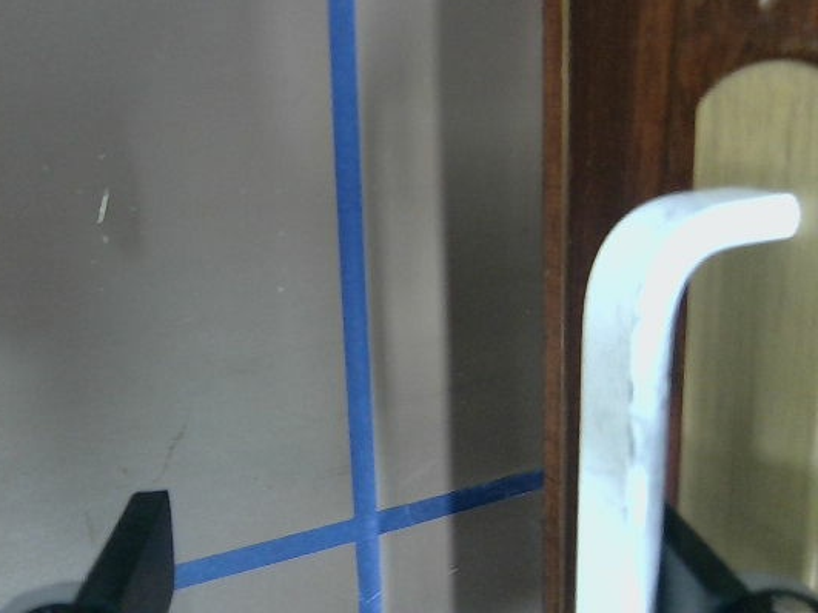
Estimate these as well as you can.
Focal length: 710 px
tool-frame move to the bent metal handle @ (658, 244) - 0.050 m right, 0.060 m up, 0.018 m back.
